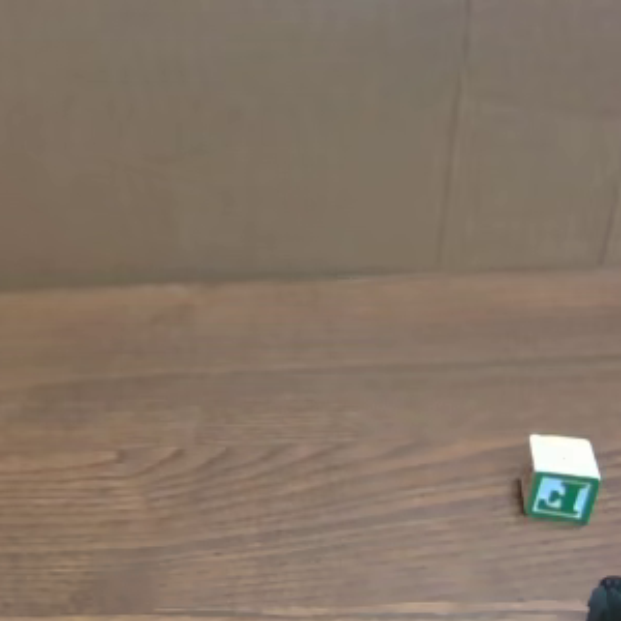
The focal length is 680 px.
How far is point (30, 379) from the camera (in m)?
0.481
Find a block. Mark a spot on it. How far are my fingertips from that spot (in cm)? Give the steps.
Where the fingertips would meet: pixel (221, 612), depth ≈ 9.5 cm
Block: pixel (564, 479), depth ≈ 32.1 cm
Ahead = object depth - fingertip depth = 32.1 - 9.5 = 22.6 cm
Right of the fingertips ≈ 16.2 cm
Down from the fingertips ≈ 1.7 cm
Total distance = sqrt(ahead^2 + right^2 + down^2) = sqrt(22.6^2 + 16.2^2 + 1.7^2) = 27.9 cm
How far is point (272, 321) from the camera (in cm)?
53.8
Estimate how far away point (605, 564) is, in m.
0.306
